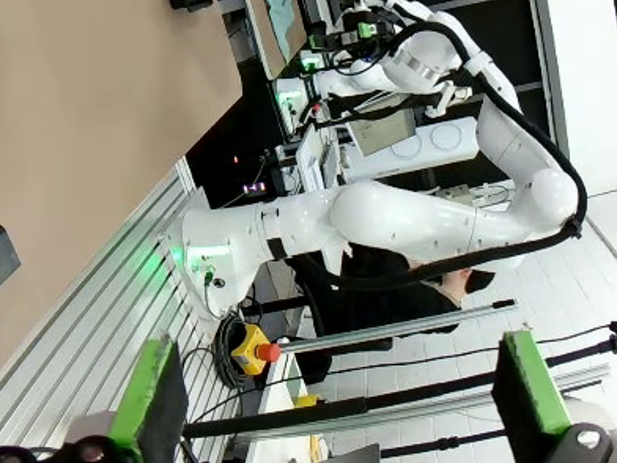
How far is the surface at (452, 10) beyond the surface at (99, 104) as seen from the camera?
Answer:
13.3 feet
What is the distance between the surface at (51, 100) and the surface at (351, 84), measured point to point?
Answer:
5.7 feet
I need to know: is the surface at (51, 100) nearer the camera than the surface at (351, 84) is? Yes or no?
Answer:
yes
